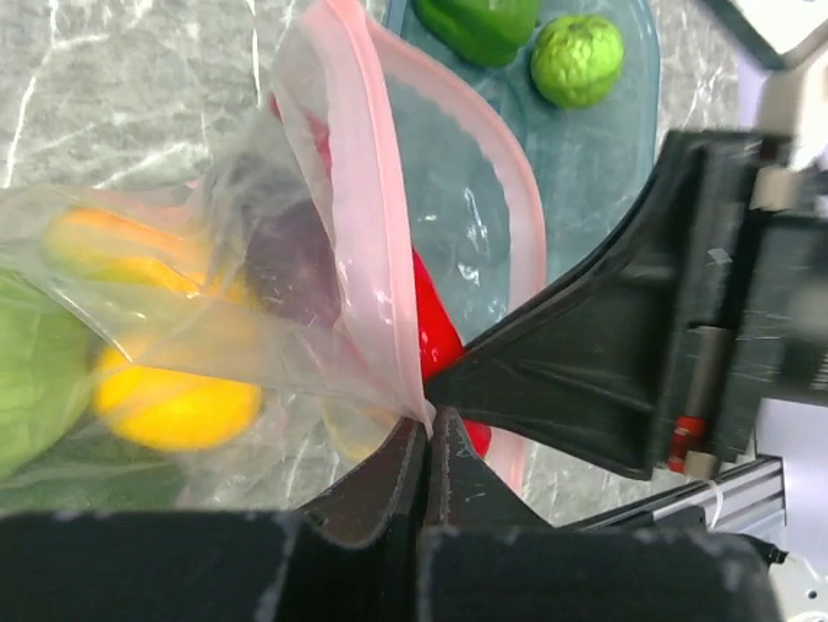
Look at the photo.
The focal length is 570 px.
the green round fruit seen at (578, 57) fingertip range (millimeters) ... 410
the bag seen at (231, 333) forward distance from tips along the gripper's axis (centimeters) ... 9.5
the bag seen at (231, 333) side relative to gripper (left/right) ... left
